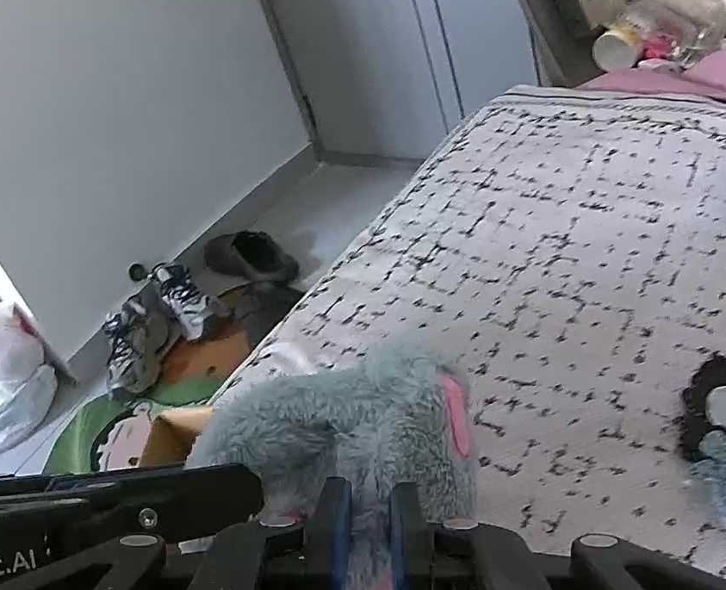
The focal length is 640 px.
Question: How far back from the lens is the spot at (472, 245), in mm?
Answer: 539 mm

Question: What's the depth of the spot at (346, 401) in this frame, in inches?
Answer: 6.2 in

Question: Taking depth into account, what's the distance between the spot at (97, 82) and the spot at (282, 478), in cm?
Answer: 135.4 cm

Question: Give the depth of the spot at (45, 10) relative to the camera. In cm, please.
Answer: 112.7 cm

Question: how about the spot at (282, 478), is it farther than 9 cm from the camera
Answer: yes

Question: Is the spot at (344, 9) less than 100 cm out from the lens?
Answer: no

